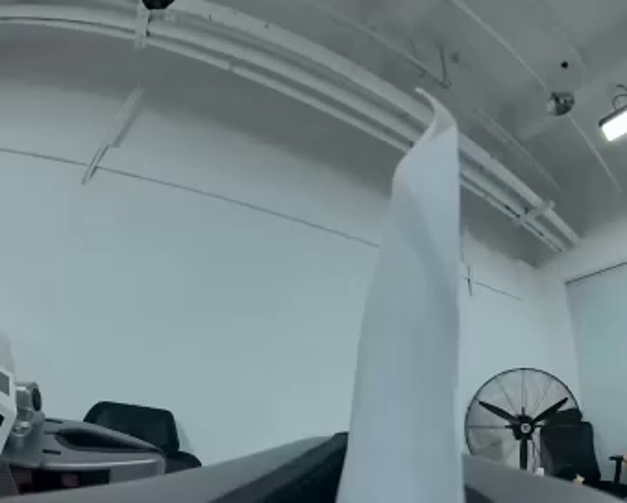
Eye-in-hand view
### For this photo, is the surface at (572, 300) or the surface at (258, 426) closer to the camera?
surface at (258, 426)

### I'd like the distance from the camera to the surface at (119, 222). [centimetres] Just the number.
119.3

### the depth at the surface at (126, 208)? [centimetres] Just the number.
123.4

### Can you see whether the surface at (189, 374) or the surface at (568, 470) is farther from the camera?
surface at (568, 470)

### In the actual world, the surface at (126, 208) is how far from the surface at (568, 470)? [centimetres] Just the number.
342.6

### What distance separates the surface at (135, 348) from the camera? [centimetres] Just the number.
101.1

